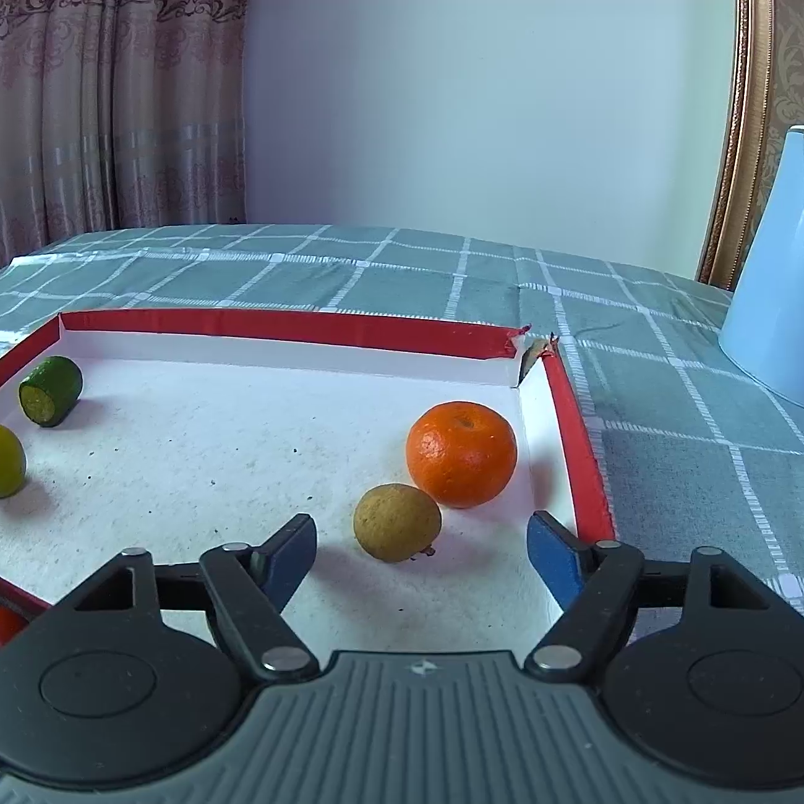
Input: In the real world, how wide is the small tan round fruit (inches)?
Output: approximately 1.1 inches
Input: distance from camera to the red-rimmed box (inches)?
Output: approximately 9.9 inches
